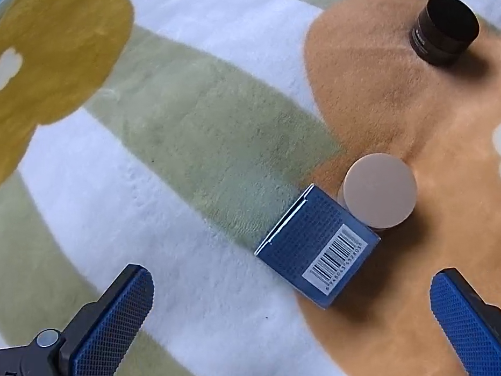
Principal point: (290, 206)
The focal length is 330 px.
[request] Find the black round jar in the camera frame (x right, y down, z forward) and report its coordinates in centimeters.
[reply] 8.7, -8.4, 16.1
